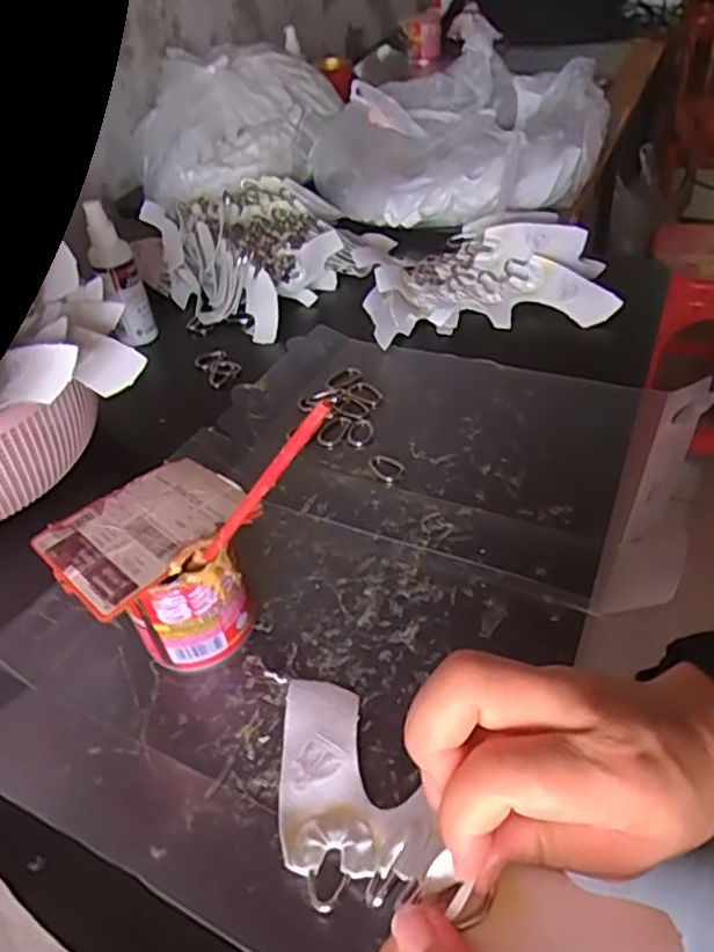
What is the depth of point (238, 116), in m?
0.78
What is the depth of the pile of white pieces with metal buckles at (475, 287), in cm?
64.6
